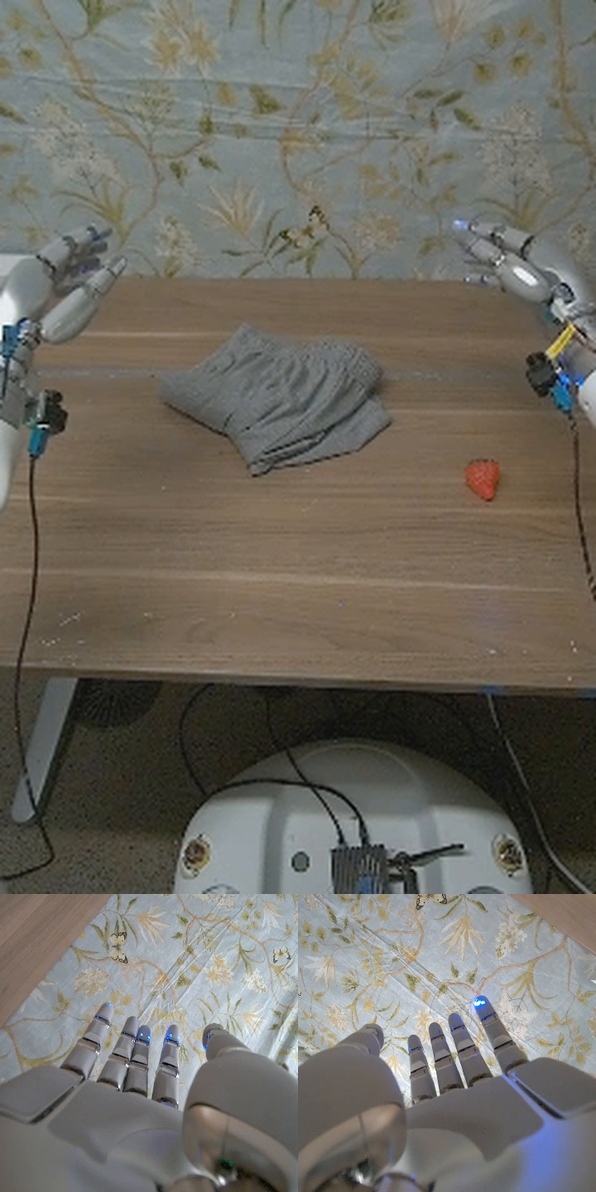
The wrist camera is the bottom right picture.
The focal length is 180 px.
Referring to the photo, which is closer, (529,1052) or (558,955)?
(558,955)

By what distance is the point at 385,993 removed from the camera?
571mm

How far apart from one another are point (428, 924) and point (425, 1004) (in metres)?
0.200

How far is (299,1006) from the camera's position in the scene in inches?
24.20

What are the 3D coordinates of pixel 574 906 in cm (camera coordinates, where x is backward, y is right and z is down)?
(-38.3, 24.4, -24.1)

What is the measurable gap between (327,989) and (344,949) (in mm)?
134

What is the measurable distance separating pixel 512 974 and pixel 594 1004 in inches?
9.03

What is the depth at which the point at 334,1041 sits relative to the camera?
0.632 metres

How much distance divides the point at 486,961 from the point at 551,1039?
10.99 inches

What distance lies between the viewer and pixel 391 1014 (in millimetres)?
586

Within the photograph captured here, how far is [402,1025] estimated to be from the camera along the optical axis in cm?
58.9

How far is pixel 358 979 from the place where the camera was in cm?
57.0

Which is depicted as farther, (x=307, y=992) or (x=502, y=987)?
(x=307, y=992)

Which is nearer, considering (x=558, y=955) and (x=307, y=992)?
(x=558, y=955)

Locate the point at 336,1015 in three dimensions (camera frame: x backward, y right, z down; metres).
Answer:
(-0.608, -0.382, -0.088)

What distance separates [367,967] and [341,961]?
0.288 feet

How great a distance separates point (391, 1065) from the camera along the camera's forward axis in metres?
0.630

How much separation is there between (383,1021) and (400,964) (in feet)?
0.565

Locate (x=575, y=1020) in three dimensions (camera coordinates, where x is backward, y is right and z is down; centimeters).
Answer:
(-54.0, 35.1, -5.7)

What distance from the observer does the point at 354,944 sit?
546mm

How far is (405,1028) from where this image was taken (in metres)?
0.591
